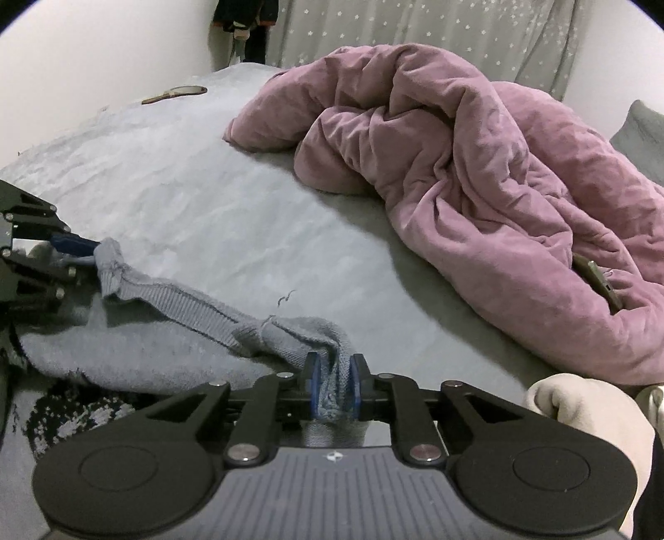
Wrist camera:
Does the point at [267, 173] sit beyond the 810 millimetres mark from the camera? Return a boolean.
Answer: false
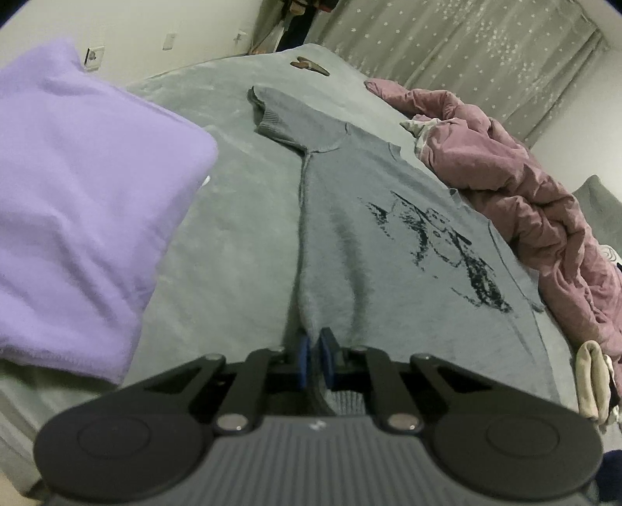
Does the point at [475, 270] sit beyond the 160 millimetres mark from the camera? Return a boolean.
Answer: true
